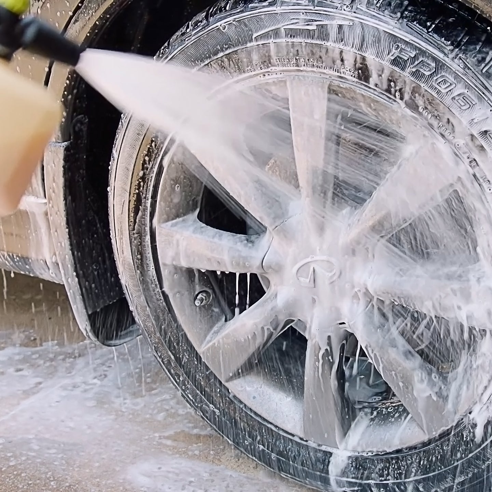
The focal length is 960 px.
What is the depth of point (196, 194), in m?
1.387
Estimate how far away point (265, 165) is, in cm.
130.9
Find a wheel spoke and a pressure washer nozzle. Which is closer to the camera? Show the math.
Wheel spoke: at (313, 139), depth ≈ 121.7 cm
Pressure washer nozzle: at (47, 42), depth ≈ 109.9 cm
Comparison: 109.9 < 121.7
Closer to the camera: pressure washer nozzle
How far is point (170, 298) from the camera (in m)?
1.430
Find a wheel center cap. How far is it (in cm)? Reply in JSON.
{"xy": [317, 271], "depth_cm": 126.7}
